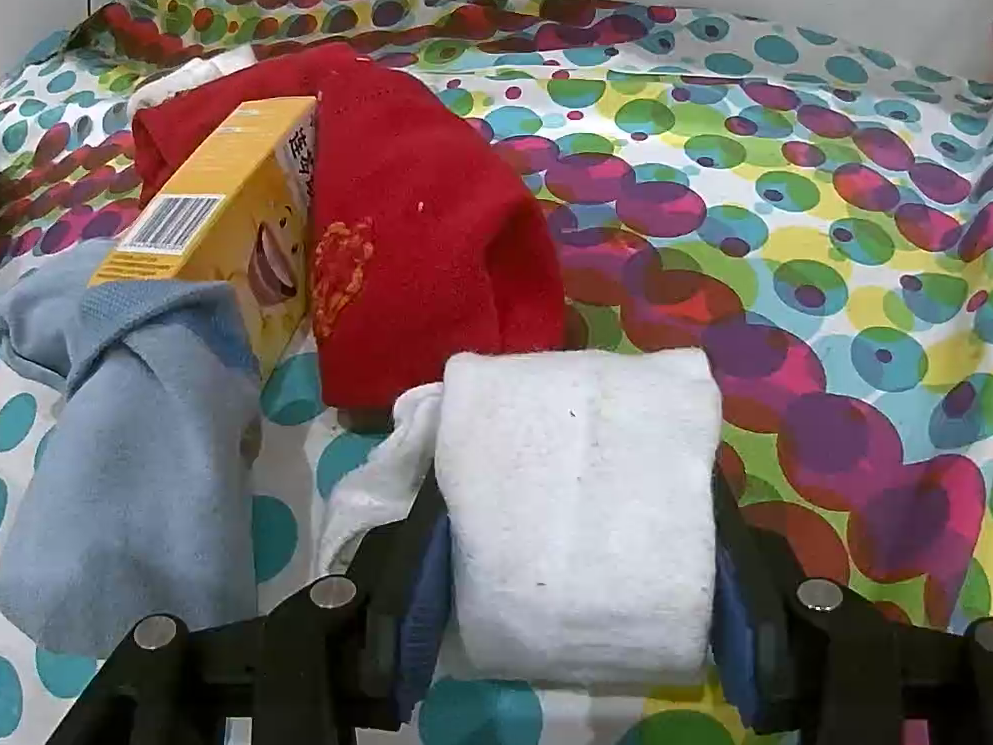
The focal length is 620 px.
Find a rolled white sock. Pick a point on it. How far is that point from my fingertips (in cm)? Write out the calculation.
Where the fingertips would meet: at (582, 490), depth ≈ 12.9 cm
Rolled white sock: at (580, 512), depth ≈ 9.6 cm
Forward = object depth - fingertip depth = 9.6 - 12.9 = -3.3 cm
Right of the fingertips ≈ -0.1 cm
Down from the fingertips ≈ -0.6 cm
Straight-line distance = √(forward² + right² + down²) = √((-3.3)² + (-0.1)² + (-0.6)²) = 3.4 cm
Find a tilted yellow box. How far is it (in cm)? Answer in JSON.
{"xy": [230, 232], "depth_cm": 13.3}
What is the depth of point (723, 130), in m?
0.239
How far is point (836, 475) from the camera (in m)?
0.138
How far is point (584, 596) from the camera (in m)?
0.090
